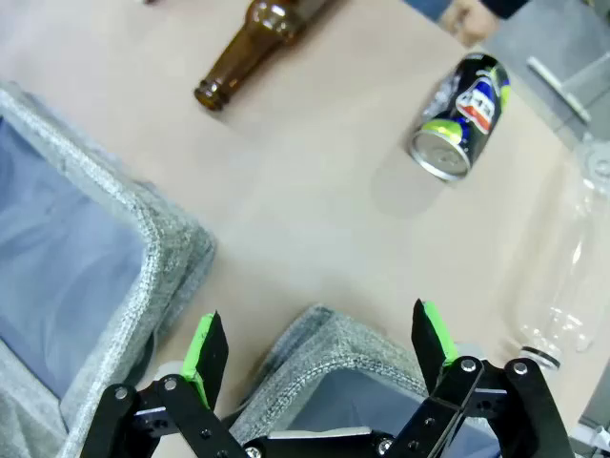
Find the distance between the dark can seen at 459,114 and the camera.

23.0 cm

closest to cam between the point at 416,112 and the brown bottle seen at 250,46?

The brown bottle seen at 250,46

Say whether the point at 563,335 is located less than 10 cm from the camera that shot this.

No

